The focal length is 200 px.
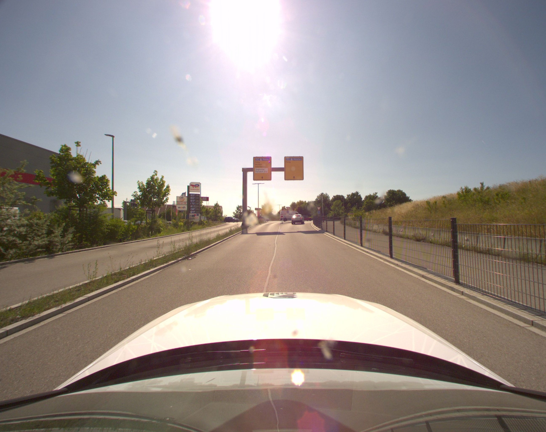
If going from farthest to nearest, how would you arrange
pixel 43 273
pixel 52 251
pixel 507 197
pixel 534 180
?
pixel 534 180 → pixel 507 197 → pixel 52 251 → pixel 43 273

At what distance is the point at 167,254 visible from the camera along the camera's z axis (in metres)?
8.21

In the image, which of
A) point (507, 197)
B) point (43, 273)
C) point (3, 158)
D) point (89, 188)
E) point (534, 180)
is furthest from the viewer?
point (3, 158)

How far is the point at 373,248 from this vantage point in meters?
8.40

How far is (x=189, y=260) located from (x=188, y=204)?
21.8m

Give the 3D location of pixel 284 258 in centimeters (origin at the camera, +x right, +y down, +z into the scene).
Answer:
(28, 157, 751)

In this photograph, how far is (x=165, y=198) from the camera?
18.7 metres

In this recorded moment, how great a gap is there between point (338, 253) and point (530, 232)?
10.0 m

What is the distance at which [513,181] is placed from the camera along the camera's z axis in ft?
63.4

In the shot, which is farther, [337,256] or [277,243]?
[277,243]

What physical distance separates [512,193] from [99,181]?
2679 cm

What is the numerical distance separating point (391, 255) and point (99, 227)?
43.8ft

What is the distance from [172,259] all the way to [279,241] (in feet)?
19.9

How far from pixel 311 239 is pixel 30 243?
12.2 metres

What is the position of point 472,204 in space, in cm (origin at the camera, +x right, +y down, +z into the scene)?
(1601, -80, 1675)

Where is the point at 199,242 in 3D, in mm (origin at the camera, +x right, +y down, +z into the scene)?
(-4212, 1489, 11154)

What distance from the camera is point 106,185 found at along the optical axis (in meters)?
11.7

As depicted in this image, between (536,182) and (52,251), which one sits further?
(536,182)

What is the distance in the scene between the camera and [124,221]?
502 inches

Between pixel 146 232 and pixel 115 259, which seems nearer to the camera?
pixel 115 259

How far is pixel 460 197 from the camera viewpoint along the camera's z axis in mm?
18822

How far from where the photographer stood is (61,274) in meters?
5.63

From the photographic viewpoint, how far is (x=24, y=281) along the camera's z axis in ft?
16.3
